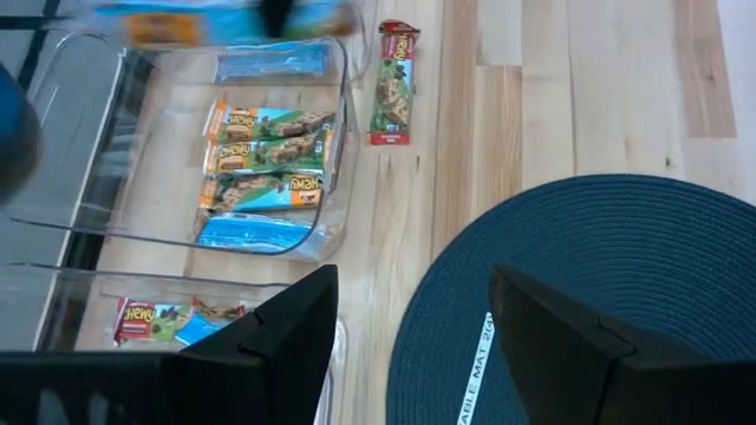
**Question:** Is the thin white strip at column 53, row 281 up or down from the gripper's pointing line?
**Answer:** Down.

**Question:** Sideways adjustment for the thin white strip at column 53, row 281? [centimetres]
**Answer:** Left: 31.9 cm.

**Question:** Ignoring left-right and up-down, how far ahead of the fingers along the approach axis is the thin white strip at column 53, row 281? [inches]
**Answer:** Roughly 8.5 in.

